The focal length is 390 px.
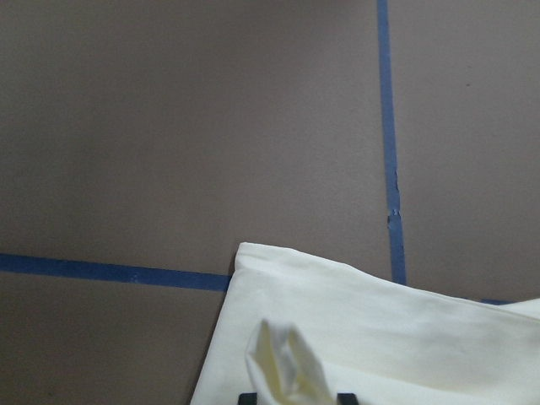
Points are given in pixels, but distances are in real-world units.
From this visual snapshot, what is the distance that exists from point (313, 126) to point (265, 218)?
82 millimetres

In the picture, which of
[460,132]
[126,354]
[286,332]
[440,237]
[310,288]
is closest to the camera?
[286,332]

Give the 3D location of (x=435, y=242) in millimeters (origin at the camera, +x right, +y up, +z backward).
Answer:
(114, -26, -271)

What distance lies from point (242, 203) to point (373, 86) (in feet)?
0.483

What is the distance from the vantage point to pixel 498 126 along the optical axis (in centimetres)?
31.8

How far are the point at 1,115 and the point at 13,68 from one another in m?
0.038

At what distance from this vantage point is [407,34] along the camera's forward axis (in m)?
0.341

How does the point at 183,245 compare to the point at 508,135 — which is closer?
the point at 183,245

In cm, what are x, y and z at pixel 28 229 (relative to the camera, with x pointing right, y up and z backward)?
(-14.4, -1.5, -23.3)

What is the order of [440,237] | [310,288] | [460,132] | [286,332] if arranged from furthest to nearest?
[460,132] > [440,237] > [310,288] > [286,332]

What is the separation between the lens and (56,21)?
29.2cm

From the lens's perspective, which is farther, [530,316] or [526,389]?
[530,316]

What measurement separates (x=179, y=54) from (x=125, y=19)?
0.052 m

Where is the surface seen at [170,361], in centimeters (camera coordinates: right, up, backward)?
(-5.6, -8.7, -21.8)

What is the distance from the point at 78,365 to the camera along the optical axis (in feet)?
0.693

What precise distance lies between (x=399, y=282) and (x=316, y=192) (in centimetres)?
8.0

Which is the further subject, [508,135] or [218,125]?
[508,135]

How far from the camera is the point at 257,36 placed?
12.38 inches

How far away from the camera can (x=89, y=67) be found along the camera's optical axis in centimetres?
28.1

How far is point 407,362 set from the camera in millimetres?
225

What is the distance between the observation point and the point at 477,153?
1.000ft

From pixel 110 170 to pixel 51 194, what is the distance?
0.038 meters

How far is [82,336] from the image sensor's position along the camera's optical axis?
21.7 cm
